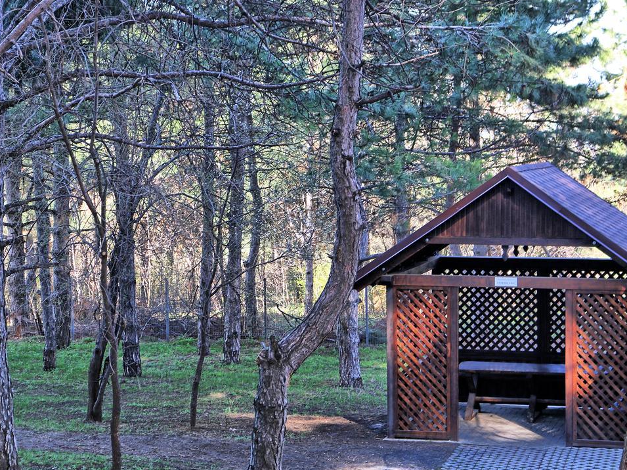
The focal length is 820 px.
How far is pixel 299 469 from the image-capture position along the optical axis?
1000 cm

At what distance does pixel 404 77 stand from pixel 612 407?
545 cm

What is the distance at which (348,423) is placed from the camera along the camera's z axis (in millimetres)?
13244

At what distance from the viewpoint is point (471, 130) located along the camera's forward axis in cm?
1888

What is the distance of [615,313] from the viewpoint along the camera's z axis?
1154 cm

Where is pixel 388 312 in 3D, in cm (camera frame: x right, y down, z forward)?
(111, 115, 1226)

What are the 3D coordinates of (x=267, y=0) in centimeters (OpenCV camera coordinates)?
(-47, -240, 842)

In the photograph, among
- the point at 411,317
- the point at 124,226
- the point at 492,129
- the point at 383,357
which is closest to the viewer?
the point at 124,226

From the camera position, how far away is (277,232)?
17.5 m

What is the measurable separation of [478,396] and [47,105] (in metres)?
9.64

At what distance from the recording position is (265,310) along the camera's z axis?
21730 mm

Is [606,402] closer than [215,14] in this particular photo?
No

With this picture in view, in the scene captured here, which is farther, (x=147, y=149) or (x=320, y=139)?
(x=320, y=139)

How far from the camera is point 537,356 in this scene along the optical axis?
1487cm

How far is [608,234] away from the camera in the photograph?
11.2 metres

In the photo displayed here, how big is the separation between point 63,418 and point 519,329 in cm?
817

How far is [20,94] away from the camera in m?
7.94

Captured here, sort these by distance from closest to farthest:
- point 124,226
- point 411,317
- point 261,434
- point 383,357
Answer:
point 261,434 → point 124,226 → point 411,317 → point 383,357

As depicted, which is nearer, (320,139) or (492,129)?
(320,139)

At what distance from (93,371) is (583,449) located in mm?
7093

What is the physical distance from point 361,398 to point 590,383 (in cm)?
517

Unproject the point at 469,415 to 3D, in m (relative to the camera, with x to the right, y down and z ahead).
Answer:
(2.55, 2.97, 13.57)

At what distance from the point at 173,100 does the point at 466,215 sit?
5.39 m
